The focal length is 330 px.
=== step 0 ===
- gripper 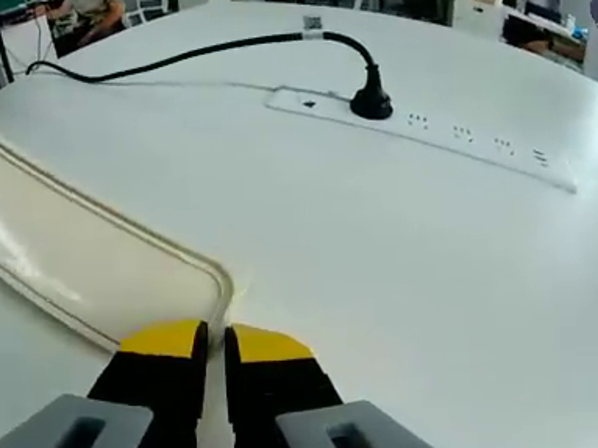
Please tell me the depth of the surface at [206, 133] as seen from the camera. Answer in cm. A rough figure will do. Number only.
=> 23
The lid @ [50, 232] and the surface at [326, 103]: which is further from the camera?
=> surface at [326, 103]
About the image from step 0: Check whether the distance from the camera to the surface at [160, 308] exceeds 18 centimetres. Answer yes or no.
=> no
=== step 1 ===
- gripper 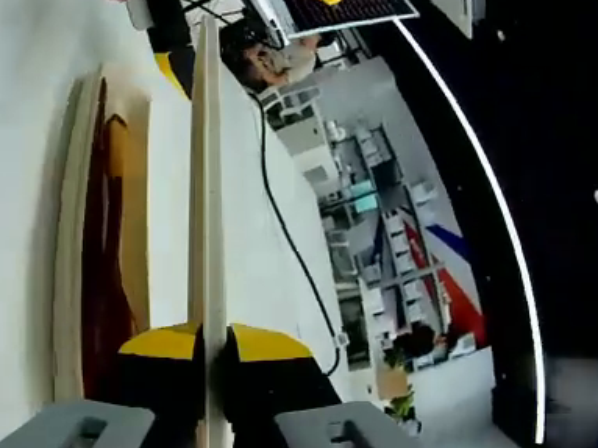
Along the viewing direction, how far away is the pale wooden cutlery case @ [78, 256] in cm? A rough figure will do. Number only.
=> 12
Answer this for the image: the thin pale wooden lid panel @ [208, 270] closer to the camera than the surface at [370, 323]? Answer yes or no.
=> yes
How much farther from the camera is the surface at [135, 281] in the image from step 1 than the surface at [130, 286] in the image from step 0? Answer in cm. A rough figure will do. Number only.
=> 4
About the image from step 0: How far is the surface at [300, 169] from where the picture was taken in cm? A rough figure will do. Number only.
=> 21
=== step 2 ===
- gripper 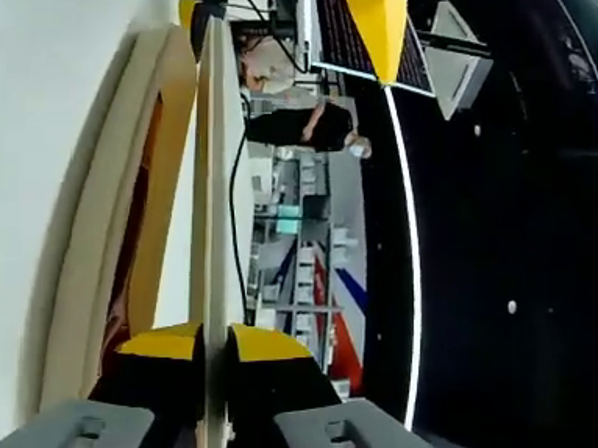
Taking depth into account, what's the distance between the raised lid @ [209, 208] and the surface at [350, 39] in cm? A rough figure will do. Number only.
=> 51
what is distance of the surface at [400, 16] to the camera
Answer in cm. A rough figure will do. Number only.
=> 11
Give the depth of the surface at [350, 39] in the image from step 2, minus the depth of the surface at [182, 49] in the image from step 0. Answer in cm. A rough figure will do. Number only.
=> 10
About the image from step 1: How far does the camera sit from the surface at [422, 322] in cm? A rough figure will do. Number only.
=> 456
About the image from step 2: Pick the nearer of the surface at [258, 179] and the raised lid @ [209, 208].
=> raised lid @ [209, 208]
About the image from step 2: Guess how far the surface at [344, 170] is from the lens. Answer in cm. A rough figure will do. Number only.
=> 580
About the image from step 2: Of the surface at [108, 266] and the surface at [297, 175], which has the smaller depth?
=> surface at [108, 266]
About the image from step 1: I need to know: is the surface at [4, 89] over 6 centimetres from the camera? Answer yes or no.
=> yes
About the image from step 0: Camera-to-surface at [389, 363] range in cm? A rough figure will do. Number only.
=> 12
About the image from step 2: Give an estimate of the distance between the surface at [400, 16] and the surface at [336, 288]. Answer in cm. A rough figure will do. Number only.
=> 526
